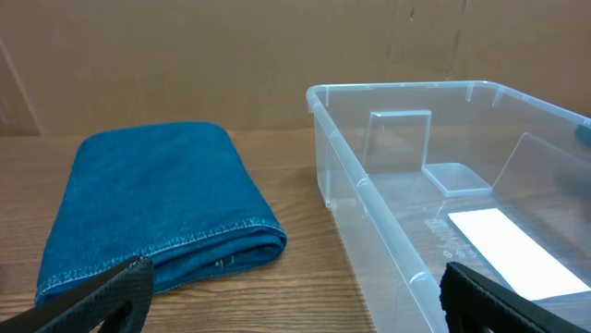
Q: How far off is point column 203, row 132 from whoever took this picture? (in mm)
A: 451
Q: What's the range from the camera to point column 577, row 48? (in mm)
A: 606
Q: Please tell me the depth of point column 152, row 245 as seen from the camera. (in mm)
A: 262
Q: From this vantage point, how far off is point column 293, row 241? (in mm)
A: 338
Q: Tell me if point column 271, row 43 is nearer to the camera than 700 millimeters.
A: Yes.
Q: Now find how far point column 75, row 27 is from point column 203, row 132. (in mm)
A: 294
Q: How far away from the viewer does point column 75, row 27 sit? (in mm)
A: 493
